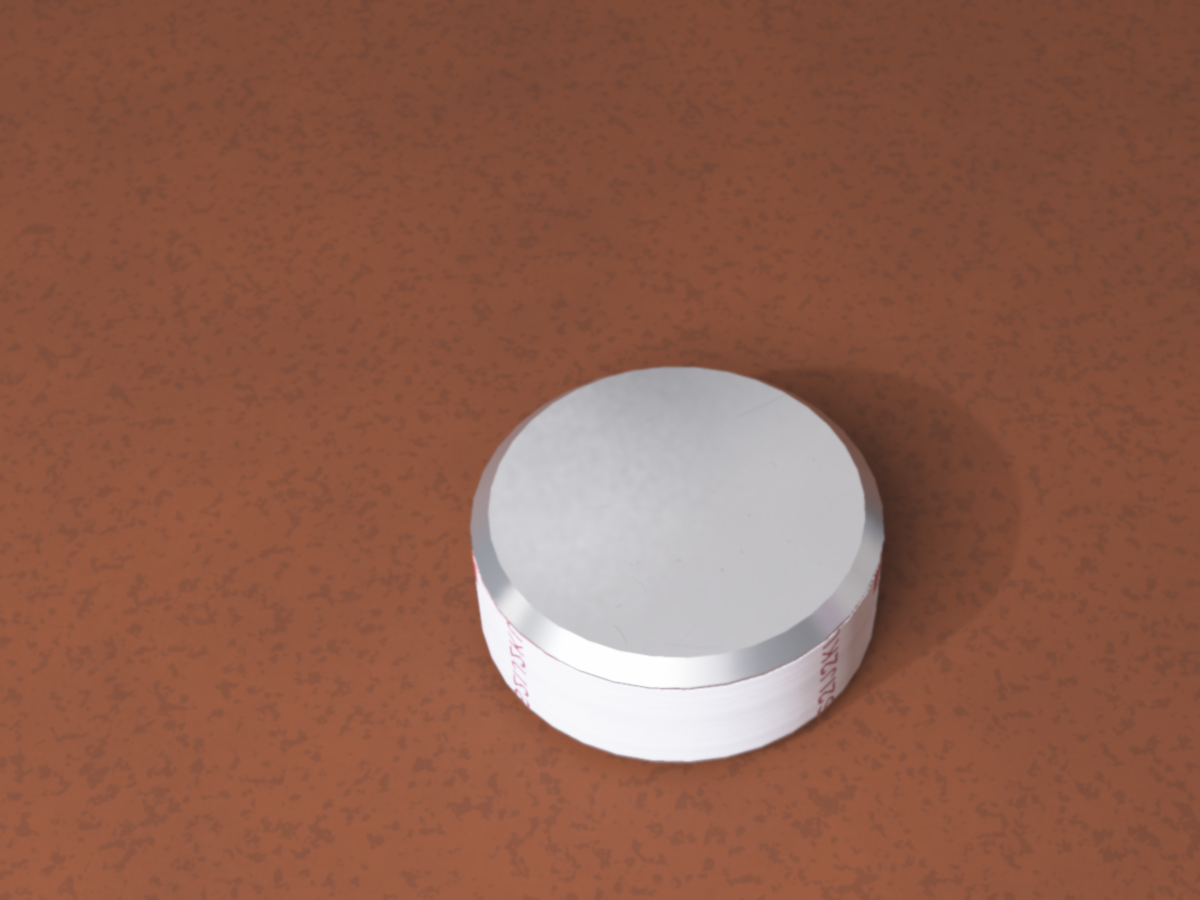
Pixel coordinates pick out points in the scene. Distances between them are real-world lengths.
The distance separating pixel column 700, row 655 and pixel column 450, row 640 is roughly 2.8 inches.
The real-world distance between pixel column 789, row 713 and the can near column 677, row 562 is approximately 1.5 inches.
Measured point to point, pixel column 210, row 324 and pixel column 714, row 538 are 6.3 inches apart.
